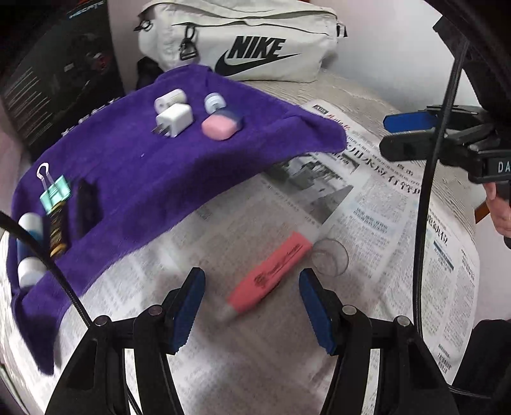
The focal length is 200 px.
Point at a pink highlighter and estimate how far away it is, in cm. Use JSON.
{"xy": [261, 280], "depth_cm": 11.3}
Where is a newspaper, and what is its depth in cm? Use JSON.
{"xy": [261, 362], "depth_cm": 9.6}
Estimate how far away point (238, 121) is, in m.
0.176
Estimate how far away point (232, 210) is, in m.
0.149
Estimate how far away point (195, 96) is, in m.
0.226
